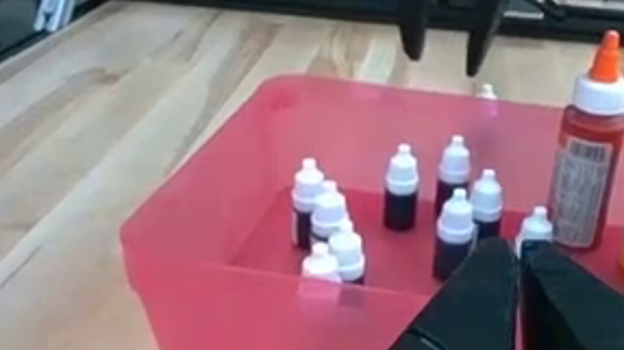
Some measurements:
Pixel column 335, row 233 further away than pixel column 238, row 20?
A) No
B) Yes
A
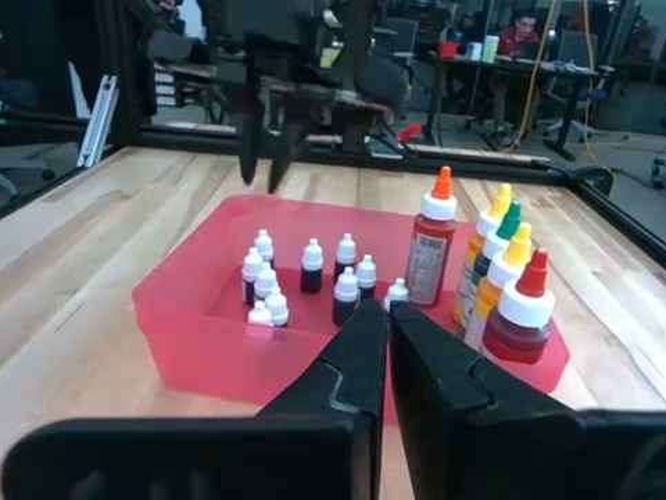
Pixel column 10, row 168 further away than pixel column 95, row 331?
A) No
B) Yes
B
